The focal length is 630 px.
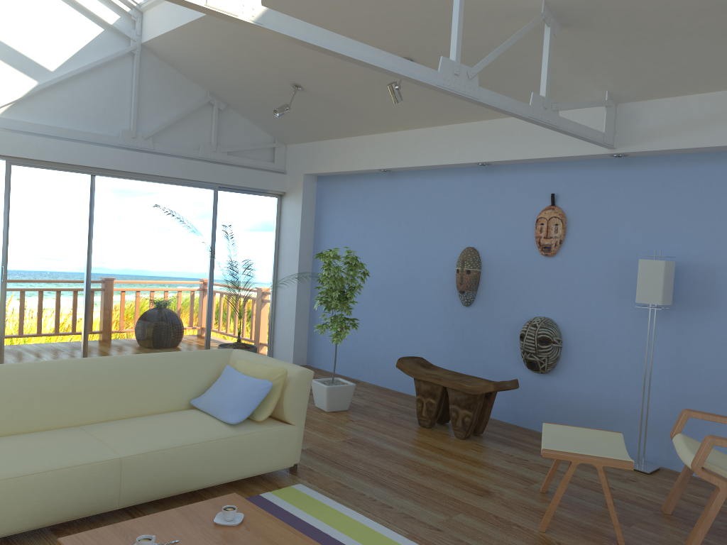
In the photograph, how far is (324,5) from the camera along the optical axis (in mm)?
4544

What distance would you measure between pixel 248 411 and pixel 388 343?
2.94 m

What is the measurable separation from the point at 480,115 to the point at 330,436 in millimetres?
2881

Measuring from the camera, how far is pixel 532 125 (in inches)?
197

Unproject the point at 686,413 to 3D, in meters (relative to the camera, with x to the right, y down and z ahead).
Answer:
(1.82, 0.80, 3.56)

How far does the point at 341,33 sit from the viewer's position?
4814mm

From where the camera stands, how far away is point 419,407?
16.7 ft

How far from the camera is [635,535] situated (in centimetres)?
329

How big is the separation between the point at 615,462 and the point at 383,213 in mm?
3830

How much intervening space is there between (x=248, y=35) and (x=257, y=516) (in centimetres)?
401

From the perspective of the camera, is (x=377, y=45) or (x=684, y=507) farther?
(x=377, y=45)

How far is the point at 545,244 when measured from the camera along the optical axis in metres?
5.08

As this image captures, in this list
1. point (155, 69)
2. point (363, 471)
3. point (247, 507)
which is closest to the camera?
point (247, 507)

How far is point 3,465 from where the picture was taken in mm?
2771

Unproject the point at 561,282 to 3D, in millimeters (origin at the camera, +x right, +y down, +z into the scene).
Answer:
(1578, 76, 5024)

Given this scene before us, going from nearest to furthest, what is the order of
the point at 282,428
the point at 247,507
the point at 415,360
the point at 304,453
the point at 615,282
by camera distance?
1. the point at 247,507
2. the point at 282,428
3. the point at 304,453
4. the point at 615,282
5. the point at 415,360

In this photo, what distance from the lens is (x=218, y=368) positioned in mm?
4167

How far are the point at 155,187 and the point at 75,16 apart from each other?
5.51 ft

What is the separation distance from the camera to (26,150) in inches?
214

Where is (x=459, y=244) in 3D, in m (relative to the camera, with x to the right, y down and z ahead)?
(0.88, -0.26, 5.76)

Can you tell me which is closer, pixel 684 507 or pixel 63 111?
pixel 684 507

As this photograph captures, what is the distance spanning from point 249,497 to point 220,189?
416 centimetres
